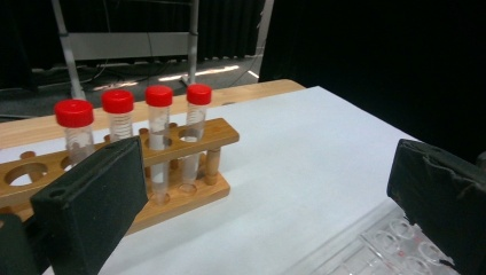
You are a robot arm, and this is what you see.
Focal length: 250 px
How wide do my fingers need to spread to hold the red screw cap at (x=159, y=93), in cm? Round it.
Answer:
roughly 2cm
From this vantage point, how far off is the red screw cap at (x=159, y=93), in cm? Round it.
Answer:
roughly 19cm
